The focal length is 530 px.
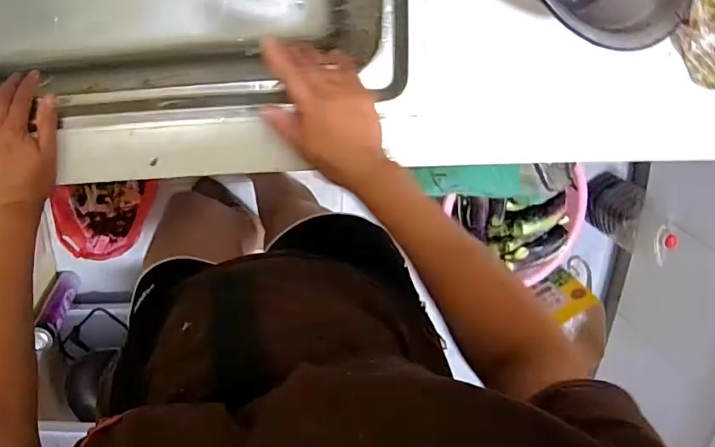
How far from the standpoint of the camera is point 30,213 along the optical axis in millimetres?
411

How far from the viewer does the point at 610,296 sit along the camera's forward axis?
180.2 centimetres

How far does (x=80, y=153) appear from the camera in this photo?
0.463m

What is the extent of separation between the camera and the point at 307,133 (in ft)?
1.573

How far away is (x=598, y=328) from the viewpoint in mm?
1565

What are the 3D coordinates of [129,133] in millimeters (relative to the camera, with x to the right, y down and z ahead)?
(-219, -88, 468)

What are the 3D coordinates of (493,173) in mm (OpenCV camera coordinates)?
(238, -84, 890)

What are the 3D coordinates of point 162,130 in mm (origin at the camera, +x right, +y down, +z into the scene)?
(-187, -90, 476)

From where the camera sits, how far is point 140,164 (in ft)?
1.563

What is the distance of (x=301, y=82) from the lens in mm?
479

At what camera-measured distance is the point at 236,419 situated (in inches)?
10.38

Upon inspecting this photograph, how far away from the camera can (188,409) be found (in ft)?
0.893
